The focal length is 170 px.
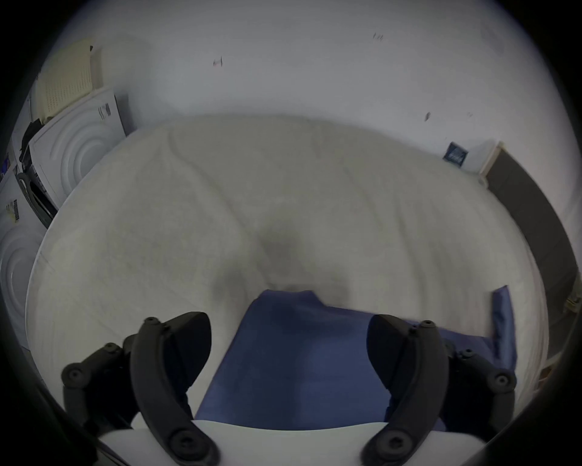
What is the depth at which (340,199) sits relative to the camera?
273mm

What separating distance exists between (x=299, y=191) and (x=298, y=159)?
0.364 feet

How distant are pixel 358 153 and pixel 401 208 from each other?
0.688ft

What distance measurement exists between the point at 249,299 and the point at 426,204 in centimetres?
39.2

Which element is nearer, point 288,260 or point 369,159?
point 288,260

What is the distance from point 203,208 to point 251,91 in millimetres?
664

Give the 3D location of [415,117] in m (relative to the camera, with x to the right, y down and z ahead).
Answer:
(0.581, -0.545, 0.547)

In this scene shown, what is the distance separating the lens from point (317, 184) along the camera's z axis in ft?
0.96

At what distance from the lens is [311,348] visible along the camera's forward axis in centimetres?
13.8

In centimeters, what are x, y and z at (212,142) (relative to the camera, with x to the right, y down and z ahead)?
(-20.2, -23.4, 37.4)

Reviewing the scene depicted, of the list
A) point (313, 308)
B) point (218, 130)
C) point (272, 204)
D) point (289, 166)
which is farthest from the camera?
point (218, 130)

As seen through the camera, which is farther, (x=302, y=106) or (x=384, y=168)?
(x=302, y=106)

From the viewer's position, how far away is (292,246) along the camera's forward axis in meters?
0.21

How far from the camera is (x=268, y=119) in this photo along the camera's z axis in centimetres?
52.9

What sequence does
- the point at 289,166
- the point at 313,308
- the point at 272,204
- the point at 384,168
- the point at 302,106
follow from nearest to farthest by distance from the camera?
the point at 313,308 → the point at 272,204 → the point at 289,166 → the point at 384,168 → the point at 302,106

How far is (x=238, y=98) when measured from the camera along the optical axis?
1.928ft

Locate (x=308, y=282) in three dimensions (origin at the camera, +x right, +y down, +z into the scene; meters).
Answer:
(0.019, 0.053, 0.183)

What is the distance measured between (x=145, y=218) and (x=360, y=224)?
0.34 metres

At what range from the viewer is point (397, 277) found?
0.638 feet

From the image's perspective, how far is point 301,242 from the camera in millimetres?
213

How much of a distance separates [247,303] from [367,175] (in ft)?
1.10

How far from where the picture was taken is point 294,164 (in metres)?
0.33

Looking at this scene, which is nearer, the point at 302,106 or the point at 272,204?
the point at 272,204
